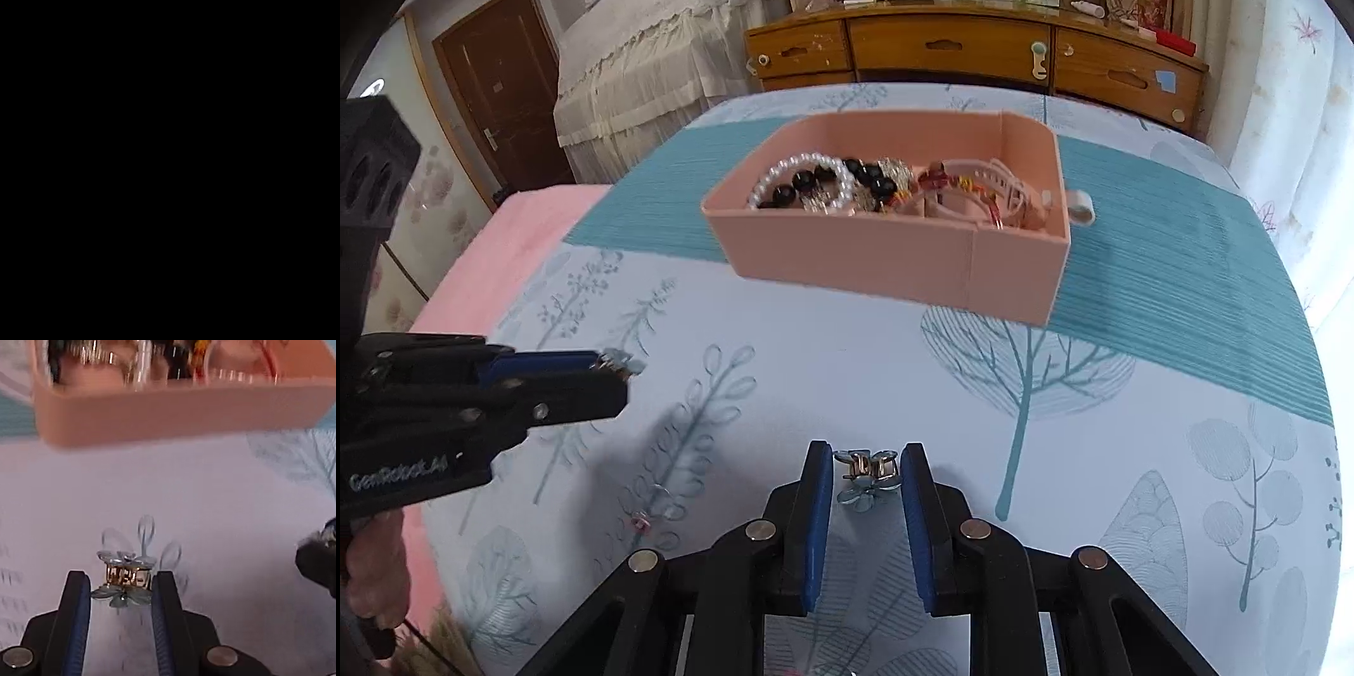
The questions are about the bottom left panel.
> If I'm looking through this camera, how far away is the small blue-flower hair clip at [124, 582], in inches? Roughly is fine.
Its depth is about 5 inches.
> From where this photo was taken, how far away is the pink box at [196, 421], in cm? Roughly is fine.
22 centimetres.
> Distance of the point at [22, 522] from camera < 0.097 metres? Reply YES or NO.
NO
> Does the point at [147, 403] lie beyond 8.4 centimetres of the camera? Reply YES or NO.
YES
